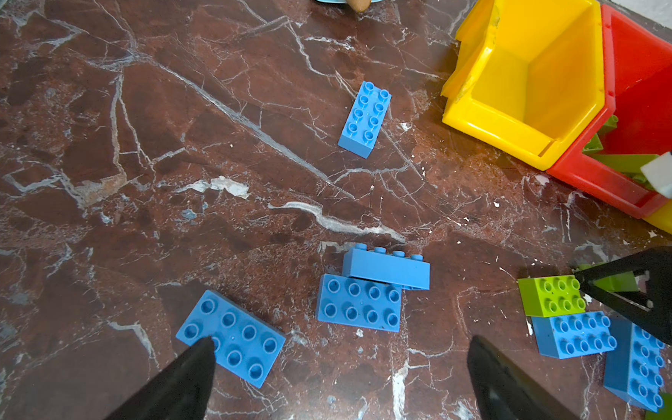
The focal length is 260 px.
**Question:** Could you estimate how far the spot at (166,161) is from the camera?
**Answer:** I'd estimate 0.214m.

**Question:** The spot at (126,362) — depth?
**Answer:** 0.174m.

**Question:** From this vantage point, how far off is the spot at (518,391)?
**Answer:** Close to 0.067m.

